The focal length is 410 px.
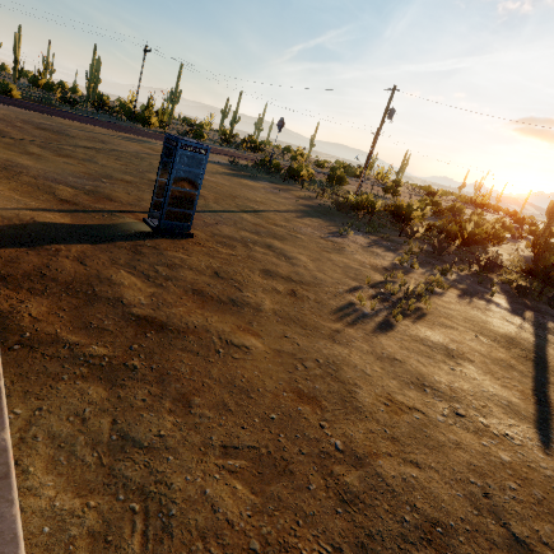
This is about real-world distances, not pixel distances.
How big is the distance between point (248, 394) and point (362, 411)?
70.0 inches

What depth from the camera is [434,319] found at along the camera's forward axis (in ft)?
38.9

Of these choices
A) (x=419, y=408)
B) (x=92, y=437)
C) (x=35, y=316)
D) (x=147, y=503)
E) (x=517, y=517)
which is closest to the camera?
(x=147, y=503)

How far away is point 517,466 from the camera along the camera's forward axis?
20.1ft

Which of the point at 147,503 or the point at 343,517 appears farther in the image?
the point at 343,517

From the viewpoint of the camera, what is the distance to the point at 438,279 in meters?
15.5

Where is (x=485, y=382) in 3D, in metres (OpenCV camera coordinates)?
(4.31, 2.17, 8.77)

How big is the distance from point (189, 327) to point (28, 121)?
23975mm

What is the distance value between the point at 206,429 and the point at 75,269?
467cm

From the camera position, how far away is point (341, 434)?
5573mm

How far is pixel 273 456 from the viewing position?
4.81 meters

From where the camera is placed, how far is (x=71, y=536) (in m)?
3.31

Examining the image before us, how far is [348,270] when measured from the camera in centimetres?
1397

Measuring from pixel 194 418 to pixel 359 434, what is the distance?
230 centimetres

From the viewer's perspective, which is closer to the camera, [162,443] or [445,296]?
[162,443]

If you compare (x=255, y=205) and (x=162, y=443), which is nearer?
(x=162, y=443)

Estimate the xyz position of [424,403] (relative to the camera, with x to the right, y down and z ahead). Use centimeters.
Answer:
(250, 213, 716)

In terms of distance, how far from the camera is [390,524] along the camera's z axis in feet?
14.4

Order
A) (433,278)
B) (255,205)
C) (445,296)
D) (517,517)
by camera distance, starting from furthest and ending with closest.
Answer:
(255,205), (433,278), (445,296), (517,517)

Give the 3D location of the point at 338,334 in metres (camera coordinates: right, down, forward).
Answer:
(1.28, 1.20, 8.79)

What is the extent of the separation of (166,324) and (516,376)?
7997mm

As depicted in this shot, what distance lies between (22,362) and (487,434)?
697 centimetres

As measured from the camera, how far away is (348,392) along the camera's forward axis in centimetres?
661
